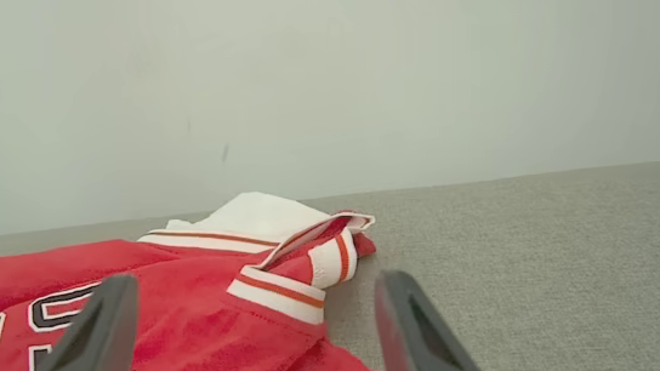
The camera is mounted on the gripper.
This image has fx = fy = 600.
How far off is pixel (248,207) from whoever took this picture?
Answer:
Roughly 16.0 in from the viewpoint.
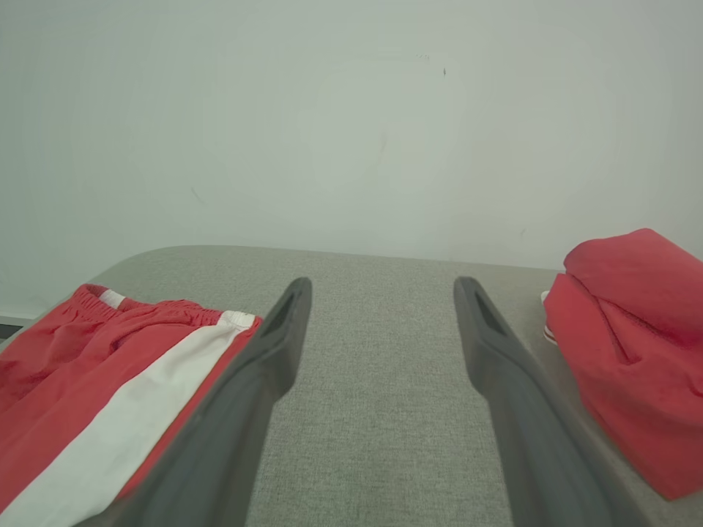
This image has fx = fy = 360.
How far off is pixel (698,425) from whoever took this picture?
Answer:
Roughly 7.0 in from the viewpoint.
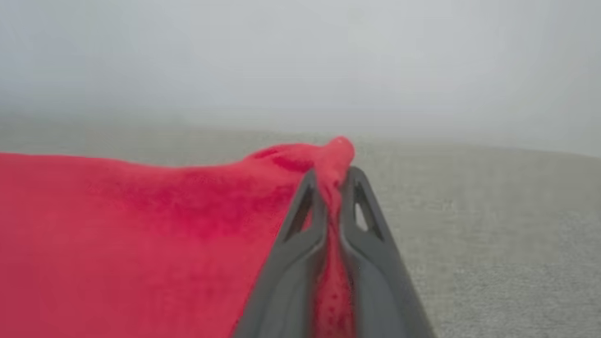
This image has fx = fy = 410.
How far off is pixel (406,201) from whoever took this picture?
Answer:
Roughly 11.1 in from the viewpoint.
